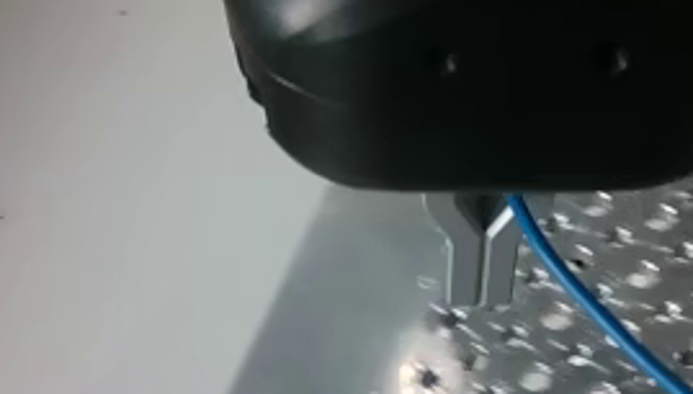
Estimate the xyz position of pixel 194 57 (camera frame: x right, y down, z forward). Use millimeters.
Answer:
(-61, -56, 332)

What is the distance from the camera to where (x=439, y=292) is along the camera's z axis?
0.812ft

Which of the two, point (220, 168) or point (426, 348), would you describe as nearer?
point (426, 348)

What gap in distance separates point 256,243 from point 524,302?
3.85 inches

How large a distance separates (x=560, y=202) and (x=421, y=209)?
46 mm

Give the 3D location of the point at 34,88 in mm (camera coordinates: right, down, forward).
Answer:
(-132, -45, 353)

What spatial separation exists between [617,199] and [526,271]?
3.7cm

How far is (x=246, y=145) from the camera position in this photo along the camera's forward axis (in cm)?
30.2

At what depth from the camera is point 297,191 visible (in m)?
0.284

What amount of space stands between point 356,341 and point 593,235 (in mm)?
82

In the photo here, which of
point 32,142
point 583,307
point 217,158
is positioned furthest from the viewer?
point 32,142

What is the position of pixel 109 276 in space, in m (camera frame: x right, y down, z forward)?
(-0.085, 0.029, 0.292)

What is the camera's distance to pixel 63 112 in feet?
1.117

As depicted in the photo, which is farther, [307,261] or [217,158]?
[217,158]

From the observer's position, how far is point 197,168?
304mm

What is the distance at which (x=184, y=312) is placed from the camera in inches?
10.79

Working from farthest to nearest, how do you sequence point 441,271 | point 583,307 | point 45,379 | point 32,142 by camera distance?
point 32,142, point 45,379, point 441,271, point 583,307

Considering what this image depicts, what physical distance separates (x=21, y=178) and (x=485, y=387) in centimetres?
20.8

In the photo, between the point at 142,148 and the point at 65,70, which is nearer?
the point at 142,148

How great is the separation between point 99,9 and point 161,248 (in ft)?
0.430

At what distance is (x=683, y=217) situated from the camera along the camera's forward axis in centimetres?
23.4

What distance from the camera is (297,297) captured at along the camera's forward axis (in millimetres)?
263

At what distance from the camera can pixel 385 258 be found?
260 millimetres
